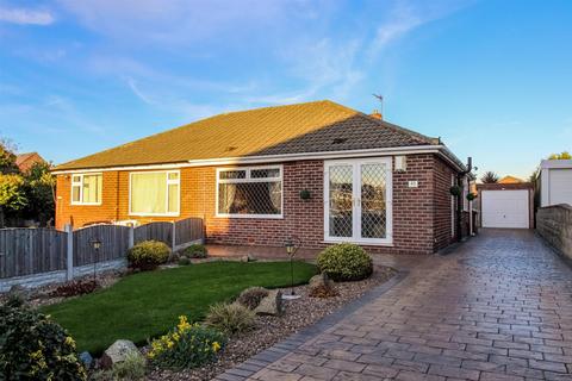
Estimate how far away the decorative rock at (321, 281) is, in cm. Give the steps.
Opposite edges: (308, 284), (333, 282)
Real size ≈ 40.6 cm
Size in pixels = √((333 - 308)² + (284 - 282)²) = 25 px
Focal length ≈ 410 px
Distance = focal length · real size / size in pixels = 410 · 40.6 / 25 = 665.8 cm
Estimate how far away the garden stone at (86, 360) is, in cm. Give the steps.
Opposite edges: (81, 352), (90, 367)
Real size ≈ 16.1 cm
Size in pixels = √((90 - 81)² + (367 - 352)²) = 17 px
Distance = focal length · real size / size in pixels = 410 · 16.1 / 17 = 388.3 cm
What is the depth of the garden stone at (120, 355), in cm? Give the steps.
Opposite edges: (100, 364), (137, 347)
Real size ≈ 35.9 cm
Size in pixels = √((137 - 100)² + (364 - 347)²) = 41 px
Distance = focal length · real size / size in pixels = 410 · 35.9 / 41 = 359.0 cm
